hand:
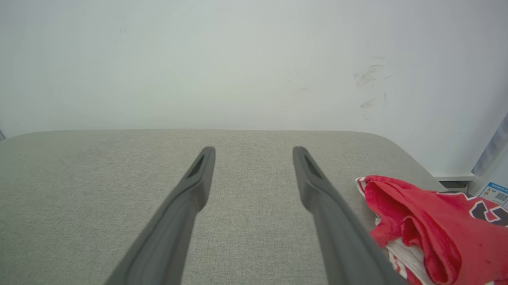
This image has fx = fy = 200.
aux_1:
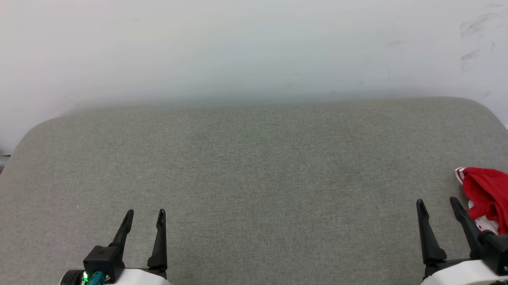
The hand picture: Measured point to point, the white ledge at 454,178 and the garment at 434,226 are 31.8 inches apart.
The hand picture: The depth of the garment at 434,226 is 8.0 inches.
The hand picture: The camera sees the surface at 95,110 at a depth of 26.9 inches.
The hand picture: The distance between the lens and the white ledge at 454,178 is 29.3 inches.
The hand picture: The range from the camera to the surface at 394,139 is 26.9 inches.
